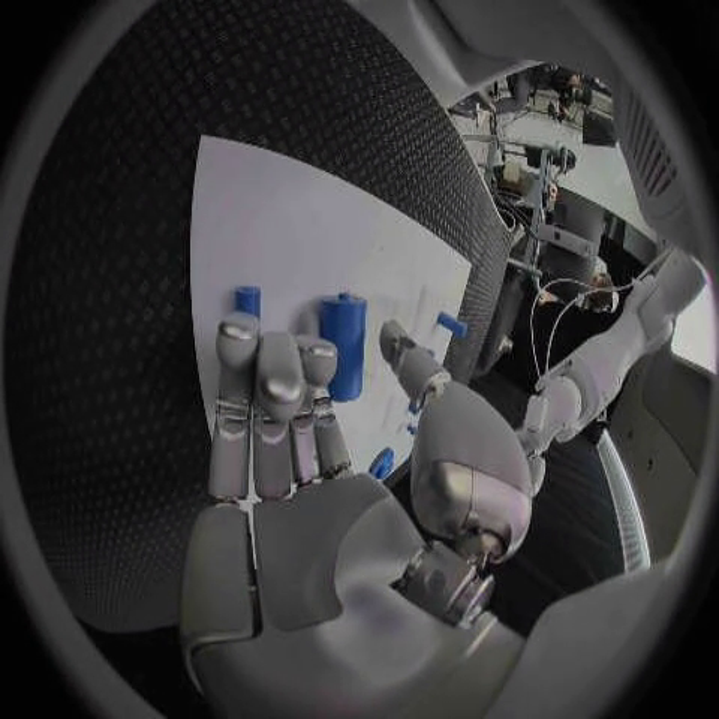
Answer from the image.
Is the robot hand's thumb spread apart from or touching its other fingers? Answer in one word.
Apart

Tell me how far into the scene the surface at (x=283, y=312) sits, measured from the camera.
12.8 cm

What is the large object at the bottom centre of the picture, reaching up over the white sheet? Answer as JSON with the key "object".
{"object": "robot hand"}

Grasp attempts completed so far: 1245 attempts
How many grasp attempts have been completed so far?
1245 grasp attempts have been completed so far.

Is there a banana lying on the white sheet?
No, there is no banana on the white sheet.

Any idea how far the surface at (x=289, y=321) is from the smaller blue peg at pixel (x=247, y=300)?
4.1 cm

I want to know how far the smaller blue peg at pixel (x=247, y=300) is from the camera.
9.4 cm

